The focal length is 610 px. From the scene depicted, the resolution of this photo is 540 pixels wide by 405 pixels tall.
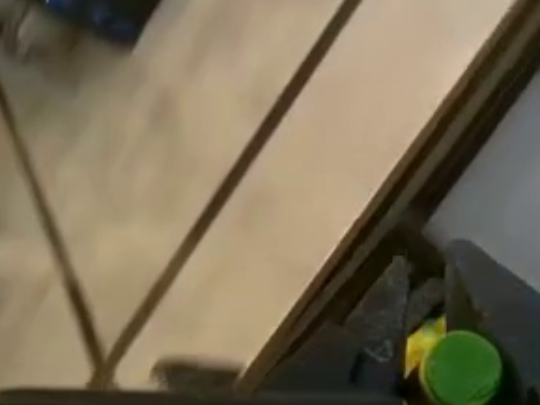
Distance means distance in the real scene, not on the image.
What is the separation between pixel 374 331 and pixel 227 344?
156.3 cm

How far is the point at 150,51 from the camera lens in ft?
8.07

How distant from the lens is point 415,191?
256mm

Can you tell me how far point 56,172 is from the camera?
2681mm

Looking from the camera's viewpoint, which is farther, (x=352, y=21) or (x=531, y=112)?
(x=352, y=21)

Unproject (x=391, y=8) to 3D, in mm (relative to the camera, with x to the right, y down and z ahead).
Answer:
(324, -518, 1559)

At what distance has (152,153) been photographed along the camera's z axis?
216.7 cm

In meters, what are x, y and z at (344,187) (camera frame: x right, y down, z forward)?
(0.187, -0.038, 1.482)

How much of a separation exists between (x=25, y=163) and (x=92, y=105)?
0.53 m

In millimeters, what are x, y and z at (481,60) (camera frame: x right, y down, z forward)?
(92, -62, 252)

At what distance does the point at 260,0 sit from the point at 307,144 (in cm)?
66.6

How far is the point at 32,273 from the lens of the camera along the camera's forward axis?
2507mm

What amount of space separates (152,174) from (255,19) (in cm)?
62.7

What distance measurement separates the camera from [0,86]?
12.134 ft

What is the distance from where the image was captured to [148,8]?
8.418 feet

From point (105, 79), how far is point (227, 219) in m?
1.23

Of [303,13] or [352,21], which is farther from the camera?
[303,13]

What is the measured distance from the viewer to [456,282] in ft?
0.29

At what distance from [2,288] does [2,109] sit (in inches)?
48.25

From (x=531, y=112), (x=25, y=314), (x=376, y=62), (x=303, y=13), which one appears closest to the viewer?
(x=531, y=112)

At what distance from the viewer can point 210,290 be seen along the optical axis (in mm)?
1703

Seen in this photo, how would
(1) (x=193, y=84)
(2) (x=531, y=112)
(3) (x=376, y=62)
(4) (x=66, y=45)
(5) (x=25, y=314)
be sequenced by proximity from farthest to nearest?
(4) (x=66, y=45), (5) (x=25, y=314), (1) (x=193, y=84), (3) (x=376, y=62), (2) (x=531, y=112)

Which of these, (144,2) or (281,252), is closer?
(281,252)
